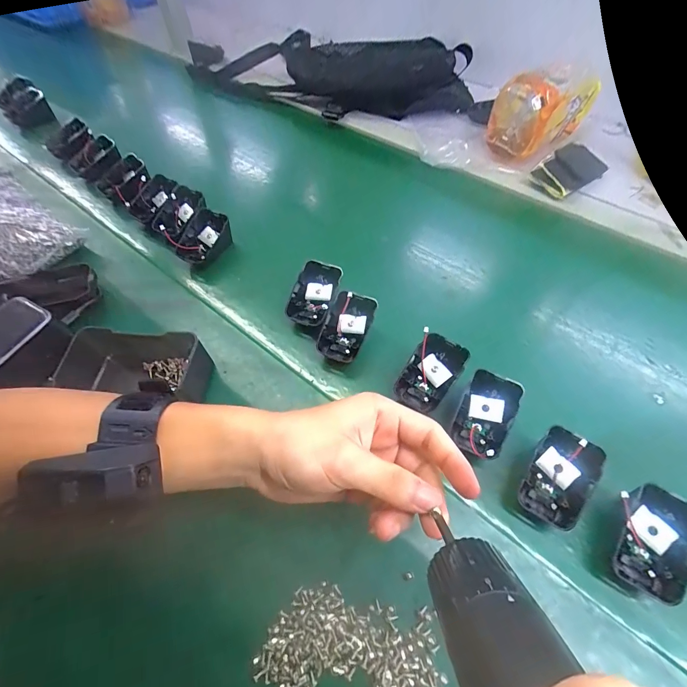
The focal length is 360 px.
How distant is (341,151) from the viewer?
2.285ft

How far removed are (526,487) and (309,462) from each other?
19.4 cm

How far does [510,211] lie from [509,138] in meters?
0.100

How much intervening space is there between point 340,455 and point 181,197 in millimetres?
415

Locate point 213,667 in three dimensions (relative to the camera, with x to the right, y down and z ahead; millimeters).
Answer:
(-89, 221, 246)

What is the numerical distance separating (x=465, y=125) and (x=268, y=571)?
681mm

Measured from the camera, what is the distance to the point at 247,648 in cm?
25.0

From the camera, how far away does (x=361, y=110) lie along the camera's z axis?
602 mm

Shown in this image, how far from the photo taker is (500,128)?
52.0 centimetres

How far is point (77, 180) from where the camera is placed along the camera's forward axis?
0.541m

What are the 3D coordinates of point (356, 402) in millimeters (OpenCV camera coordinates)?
(8, 38, 232)

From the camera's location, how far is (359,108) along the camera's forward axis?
0.601 m

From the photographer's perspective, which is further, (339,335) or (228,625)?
(339,335)

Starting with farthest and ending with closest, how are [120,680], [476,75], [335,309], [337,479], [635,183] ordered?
[476,75]
[635,183]
[335,309]
[120,680]
[337,479]

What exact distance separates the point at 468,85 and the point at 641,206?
373 millimetres

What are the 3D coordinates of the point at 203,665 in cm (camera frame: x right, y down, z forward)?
(-9.6, 22.0, 24.7)

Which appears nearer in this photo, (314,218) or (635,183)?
(635,183)

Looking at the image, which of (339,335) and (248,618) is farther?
(339,335)

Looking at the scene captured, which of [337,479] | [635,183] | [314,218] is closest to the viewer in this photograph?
[337,479]

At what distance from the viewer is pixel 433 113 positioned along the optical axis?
0.597 meters

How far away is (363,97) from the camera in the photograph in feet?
1.925

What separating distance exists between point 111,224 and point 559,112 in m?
0.644

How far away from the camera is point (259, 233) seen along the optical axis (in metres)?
1.009
